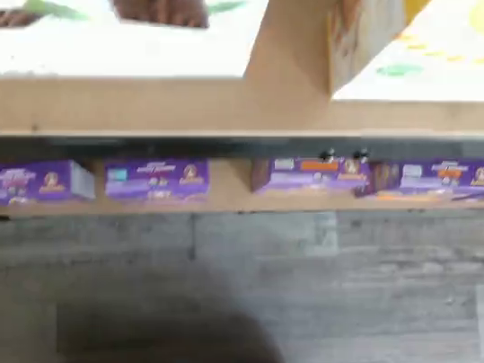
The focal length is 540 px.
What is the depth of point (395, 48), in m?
0.202
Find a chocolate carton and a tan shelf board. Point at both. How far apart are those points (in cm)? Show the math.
Chocolate carton: pixel (142, 179), depth ≈ 71.4 cm
Tan shelf board: pixel (230, 196), depth ≈ 92.3 cm
Difference across the image ≈ 12.3 cm
Depth difference = 92.3 - 71.4 = 20.9 cm
Distance = √(difference across the image² + depth difference²) = √(12.3² + 20.9²) = 24.3 cm
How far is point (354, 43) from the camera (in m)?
0.239
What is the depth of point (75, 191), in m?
0.741
